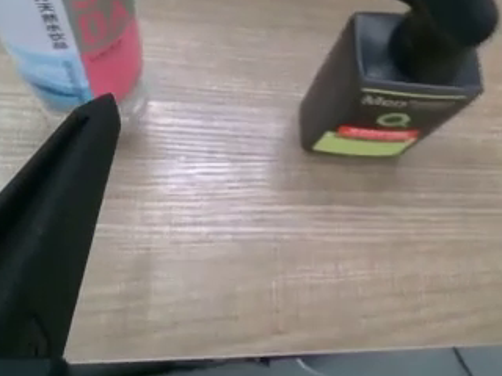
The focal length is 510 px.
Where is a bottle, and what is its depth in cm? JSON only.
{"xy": [399, 74], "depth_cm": 21.0}
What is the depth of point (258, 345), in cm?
27.2
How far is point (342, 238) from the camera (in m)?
0.300
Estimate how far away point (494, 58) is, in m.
0.361
